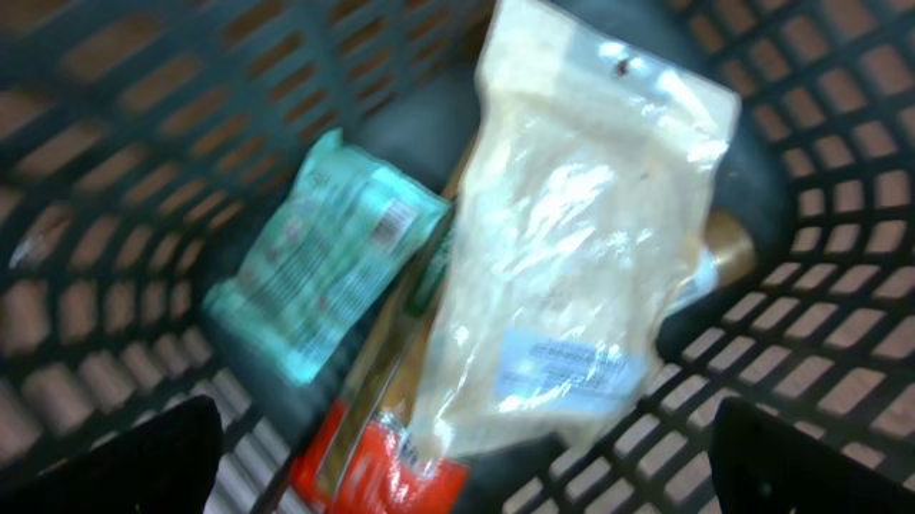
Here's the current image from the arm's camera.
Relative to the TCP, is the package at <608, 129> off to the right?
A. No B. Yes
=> B. Yes
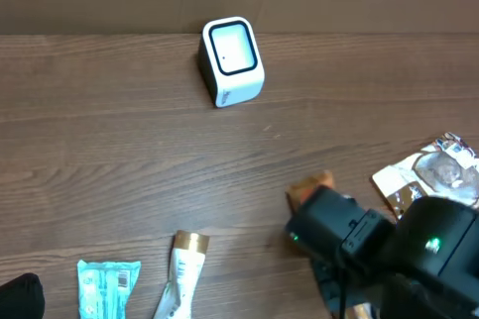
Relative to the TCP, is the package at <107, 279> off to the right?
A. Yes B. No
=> B. No
